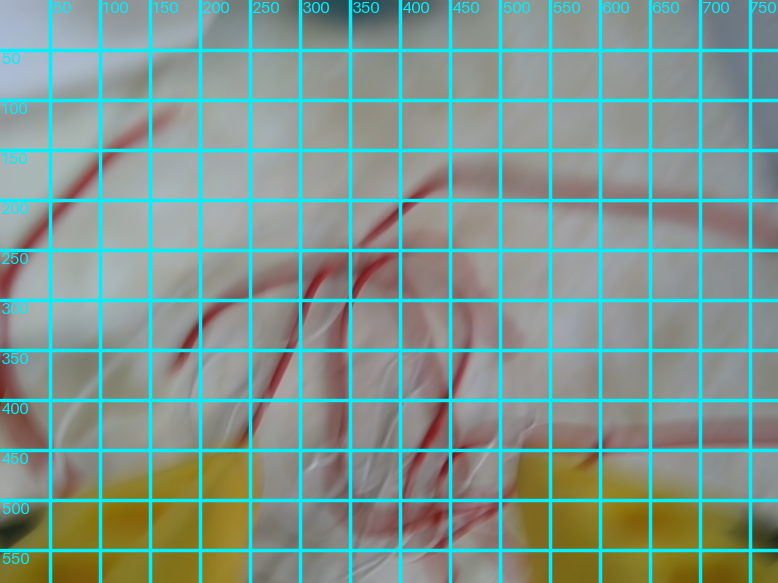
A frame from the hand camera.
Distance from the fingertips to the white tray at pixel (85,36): 14.2 cm.
